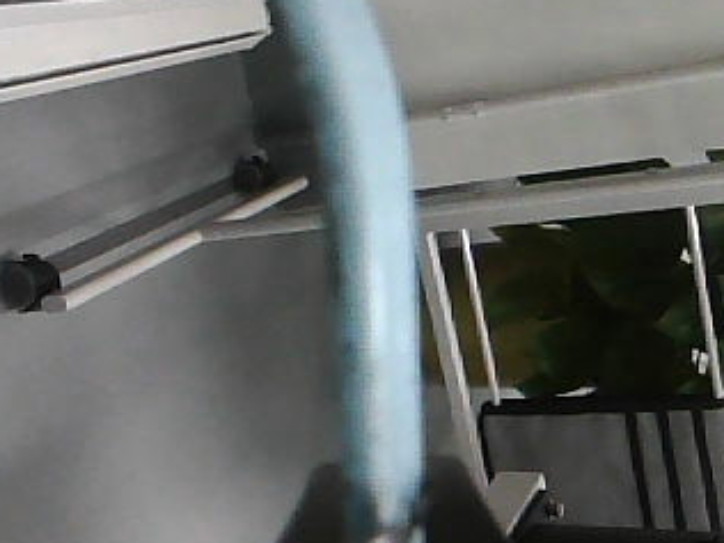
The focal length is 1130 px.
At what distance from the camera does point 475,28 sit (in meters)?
1.565

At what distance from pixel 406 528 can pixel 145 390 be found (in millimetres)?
1471

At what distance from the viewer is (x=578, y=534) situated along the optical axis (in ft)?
1.614

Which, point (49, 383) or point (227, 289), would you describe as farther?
point (227, 289)

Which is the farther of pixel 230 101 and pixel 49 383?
pixel 230 101

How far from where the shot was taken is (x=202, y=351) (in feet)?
5.371

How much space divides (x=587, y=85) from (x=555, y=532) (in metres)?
1.124

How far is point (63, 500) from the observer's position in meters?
1.388

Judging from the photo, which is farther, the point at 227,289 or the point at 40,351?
the point at 227,289

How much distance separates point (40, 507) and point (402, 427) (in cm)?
134.5

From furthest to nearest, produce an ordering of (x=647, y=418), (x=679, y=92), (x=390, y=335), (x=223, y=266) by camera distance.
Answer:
(x=223, y=266) → (x=679, y=92) → (x=647, y=418) → (x=390, y=335)

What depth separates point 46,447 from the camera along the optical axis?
1.366 m

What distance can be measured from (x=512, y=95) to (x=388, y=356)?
153.5cm

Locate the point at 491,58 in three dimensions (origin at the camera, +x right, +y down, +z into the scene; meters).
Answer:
(0.181, -0.299, 1.576)

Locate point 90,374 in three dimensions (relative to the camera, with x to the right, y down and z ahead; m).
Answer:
(-0.342, 0.130, 1.434)

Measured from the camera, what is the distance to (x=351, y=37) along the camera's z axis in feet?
0.271

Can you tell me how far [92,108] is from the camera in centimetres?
144.8

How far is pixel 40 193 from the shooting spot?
136.6 cm

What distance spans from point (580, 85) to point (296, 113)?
46.1 cm

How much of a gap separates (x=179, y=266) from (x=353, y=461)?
5.030 ft

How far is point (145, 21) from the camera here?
1.262 meters

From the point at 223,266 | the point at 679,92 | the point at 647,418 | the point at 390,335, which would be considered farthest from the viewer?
the point at 223,266

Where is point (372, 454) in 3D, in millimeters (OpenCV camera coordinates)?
(1, 14, 88)
